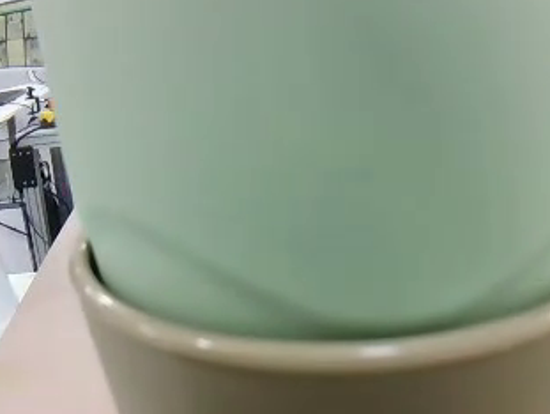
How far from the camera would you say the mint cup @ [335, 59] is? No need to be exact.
Approximately 5 cm.

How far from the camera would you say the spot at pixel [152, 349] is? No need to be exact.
Approximately 7 cm.

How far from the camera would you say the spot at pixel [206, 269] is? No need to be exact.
Approximately 7 cm.

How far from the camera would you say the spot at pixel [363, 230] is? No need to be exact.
Approximately 6 cm.

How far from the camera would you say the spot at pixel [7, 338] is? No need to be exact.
Approximately 53 cm.

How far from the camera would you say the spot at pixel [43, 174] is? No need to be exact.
Approximately 238 cm.

